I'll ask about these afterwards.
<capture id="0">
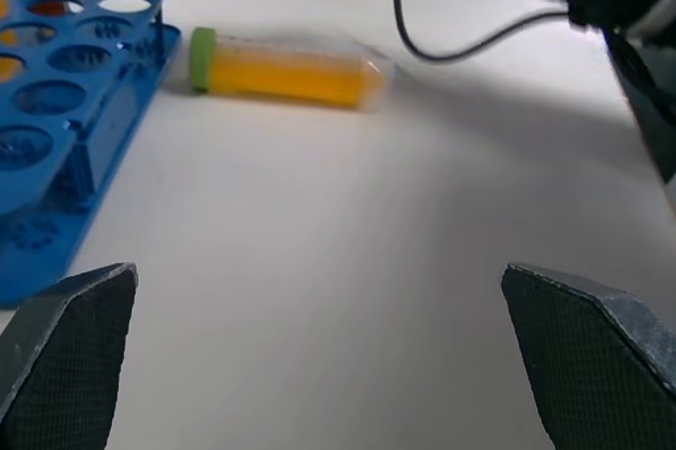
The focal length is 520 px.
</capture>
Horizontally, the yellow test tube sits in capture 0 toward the left.
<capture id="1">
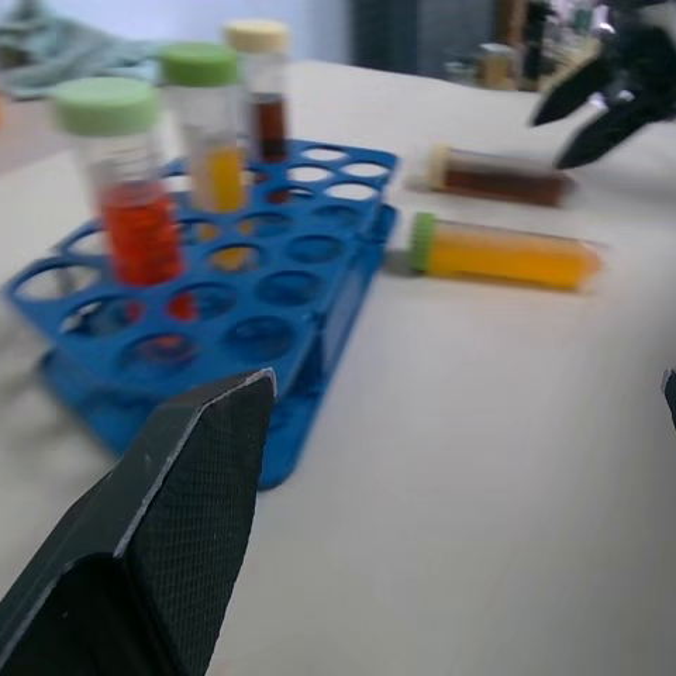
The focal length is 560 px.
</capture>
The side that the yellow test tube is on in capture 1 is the right.
